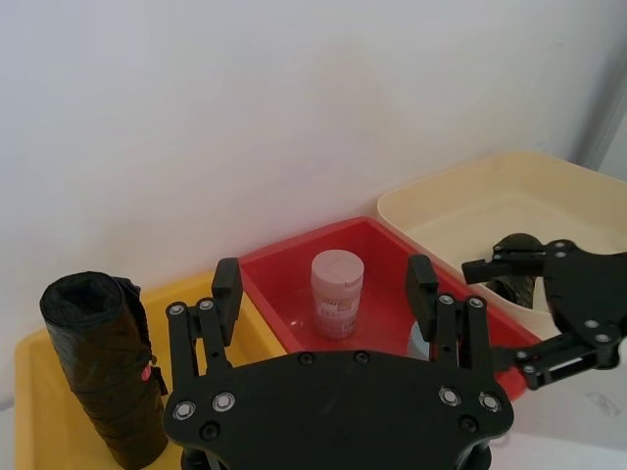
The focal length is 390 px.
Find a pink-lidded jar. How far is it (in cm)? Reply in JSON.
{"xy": [336, 268], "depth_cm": 36.1}
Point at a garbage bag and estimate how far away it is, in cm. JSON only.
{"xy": [92, 310], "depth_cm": 21.2}
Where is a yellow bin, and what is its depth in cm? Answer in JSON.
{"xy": [57, 438], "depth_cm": 27.6}
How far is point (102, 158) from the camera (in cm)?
28.2
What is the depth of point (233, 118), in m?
0.33
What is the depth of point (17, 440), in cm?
23.3
